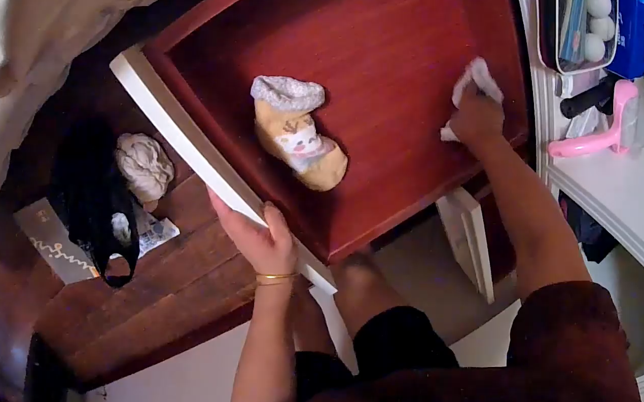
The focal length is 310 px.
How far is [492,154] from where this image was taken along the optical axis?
0.38 metres

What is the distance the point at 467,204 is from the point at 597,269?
21.06 inches

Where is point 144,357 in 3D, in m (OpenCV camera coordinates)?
(-0.924, 0.795, 1.253)

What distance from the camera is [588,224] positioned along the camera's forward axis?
17.35 inches

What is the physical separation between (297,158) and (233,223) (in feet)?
0.51

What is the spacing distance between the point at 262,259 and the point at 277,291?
4.5cm

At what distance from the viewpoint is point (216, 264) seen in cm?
110.8

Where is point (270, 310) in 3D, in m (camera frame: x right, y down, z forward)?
(-0.066, 0.133, 0.362)

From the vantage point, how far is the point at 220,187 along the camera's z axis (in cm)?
33.1

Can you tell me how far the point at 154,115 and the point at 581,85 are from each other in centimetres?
50.7

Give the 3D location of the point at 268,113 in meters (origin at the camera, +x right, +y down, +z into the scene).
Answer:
(-0.076, -0.121, 0.421)

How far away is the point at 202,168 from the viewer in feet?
1.01

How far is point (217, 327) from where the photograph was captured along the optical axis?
1.21m

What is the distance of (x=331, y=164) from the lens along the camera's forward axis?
50.5cm

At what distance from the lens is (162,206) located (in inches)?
34.51

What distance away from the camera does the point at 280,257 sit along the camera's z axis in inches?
14.49
